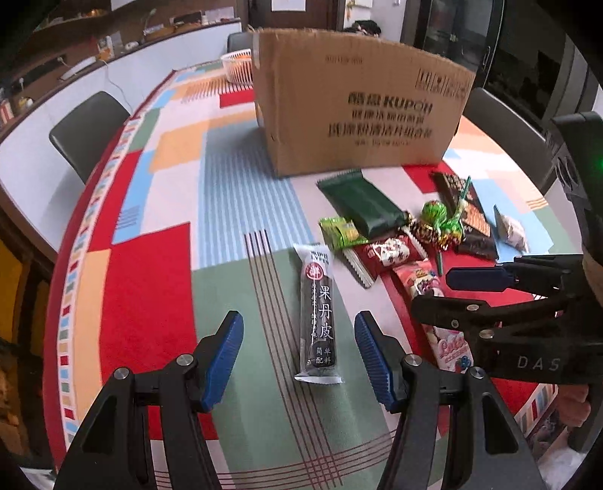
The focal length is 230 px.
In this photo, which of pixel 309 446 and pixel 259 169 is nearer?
pixel 309 446

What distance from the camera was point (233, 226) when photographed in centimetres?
19.8

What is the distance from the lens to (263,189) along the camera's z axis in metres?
0.222

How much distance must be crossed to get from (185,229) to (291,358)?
0.478ft

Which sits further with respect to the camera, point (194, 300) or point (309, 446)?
point (194, 300)

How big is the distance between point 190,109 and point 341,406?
513 millimetres

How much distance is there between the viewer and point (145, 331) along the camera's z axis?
0.468ft

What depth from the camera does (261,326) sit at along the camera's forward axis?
0.153m

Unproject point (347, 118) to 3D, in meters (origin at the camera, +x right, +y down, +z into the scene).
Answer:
(0.044, -0.125, 0.181)

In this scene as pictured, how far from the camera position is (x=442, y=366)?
0.402 ft

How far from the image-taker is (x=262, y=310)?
0.159 m

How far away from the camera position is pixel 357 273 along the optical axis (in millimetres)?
172

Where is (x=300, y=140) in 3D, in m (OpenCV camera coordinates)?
(0.002, -0.106, 0.192)

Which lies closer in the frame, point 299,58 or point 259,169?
point 299,58

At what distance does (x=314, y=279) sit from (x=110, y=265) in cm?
19.5

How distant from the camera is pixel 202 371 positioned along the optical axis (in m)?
0.072

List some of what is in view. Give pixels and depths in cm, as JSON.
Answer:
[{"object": "cardboard box", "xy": [358, 106], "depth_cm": 17.0}, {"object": "pack", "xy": [418, 283], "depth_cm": 15.8}, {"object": "white basket", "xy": [237, 66], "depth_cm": 38.3}, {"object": "long black fruit-leather bar", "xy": [319, 317], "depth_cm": 14.1}]

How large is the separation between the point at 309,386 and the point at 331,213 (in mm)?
145
